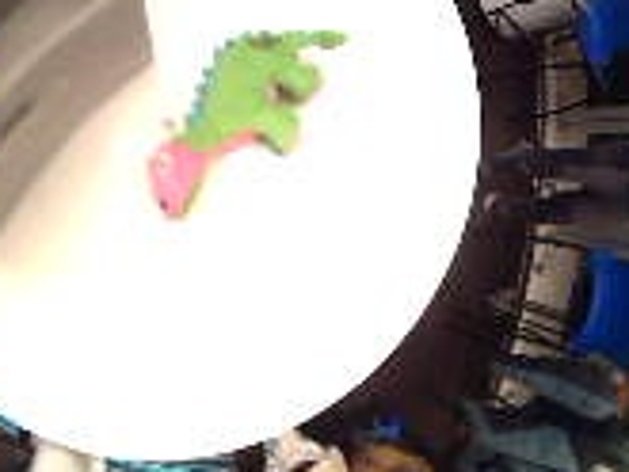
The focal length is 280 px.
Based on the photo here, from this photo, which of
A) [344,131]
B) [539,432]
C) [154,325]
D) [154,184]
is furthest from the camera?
[539,432]

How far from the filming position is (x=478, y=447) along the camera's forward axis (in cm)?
105.6

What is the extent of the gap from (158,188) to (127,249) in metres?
0.094

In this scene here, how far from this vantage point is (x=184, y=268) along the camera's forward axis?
1.087 feet

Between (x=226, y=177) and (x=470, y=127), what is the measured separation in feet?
1.472

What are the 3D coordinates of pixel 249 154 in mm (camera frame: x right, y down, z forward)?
(-81, -101, 345)

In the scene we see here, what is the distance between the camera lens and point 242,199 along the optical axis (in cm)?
34.8

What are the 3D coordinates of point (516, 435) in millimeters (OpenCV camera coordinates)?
(804, 836, 834)

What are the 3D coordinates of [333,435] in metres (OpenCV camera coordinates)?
(0.071, 0.961, 1.197)

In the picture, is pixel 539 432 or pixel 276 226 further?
pixel 539 432

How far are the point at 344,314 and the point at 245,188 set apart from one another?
0.755 ft

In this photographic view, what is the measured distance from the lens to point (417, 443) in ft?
3.300

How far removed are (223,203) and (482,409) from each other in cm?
141.6

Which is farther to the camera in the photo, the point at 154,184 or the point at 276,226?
the point at 276,226

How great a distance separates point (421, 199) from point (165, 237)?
38.0 cm

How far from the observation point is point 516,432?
0.851 m

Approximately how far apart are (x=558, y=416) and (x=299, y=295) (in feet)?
4.449

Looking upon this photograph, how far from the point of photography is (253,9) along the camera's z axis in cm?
31.5

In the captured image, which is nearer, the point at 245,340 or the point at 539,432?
the point at 245,340

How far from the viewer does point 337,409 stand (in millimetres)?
1342

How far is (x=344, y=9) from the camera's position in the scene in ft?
1.178

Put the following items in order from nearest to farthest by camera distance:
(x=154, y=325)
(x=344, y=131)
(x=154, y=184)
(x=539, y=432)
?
(x=154, y=184) → (x=154, y=325) → (x=344, y=131) → (x=539, y=432)

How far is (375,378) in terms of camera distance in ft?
4.649
